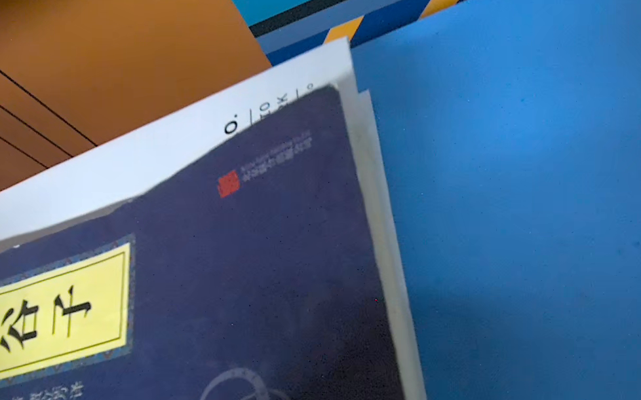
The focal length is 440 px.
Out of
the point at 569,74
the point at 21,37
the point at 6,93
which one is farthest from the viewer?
the point at 6,93

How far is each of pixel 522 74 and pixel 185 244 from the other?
0.398 ft

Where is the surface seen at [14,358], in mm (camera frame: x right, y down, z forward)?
(-94, 46, 132)

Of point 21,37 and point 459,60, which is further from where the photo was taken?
point 21,37

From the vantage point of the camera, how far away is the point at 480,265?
0.426 ft

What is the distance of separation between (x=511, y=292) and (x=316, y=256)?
60mm

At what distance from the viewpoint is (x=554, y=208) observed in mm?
129

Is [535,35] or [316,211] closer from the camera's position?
[316,211]

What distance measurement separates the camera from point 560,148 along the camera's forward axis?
13.7cm

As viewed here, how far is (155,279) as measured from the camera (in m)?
0.122

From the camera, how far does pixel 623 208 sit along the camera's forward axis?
0.121 m

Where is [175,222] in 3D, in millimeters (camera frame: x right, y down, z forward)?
(-42, 7, 128)

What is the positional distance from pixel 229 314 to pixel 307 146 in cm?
4.4

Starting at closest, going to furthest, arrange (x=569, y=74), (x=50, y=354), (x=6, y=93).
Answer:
(x=50, y=354)
(x=569, y=74)
(x=6, y=93)

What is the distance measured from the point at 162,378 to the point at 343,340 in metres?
0.050

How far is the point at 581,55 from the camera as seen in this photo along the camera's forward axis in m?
0.149

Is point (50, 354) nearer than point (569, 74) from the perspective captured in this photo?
Yes

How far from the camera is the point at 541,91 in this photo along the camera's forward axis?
14.8cm

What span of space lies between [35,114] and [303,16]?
10.33 inches

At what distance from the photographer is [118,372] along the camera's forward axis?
11.5 cm

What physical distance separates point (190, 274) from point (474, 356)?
0.081 meters

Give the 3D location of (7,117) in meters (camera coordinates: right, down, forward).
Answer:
(-0.286, -0.067, 0.422)

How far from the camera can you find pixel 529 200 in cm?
13.3
